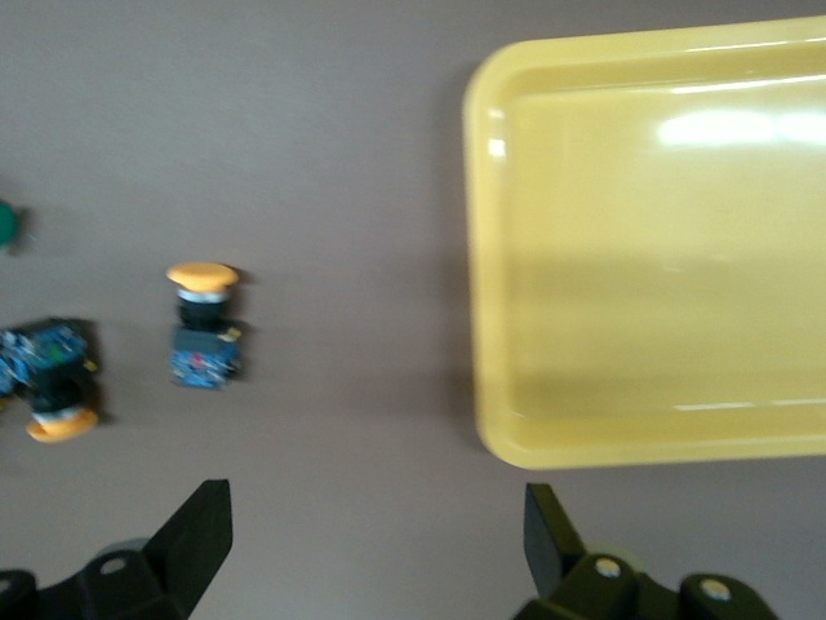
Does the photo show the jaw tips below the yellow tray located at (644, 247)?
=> Yes
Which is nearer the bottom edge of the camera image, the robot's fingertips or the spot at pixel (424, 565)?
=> The spot at pixel (424, 565)
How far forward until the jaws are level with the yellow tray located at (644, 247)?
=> 17.2 cm
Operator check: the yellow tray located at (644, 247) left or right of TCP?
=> Right
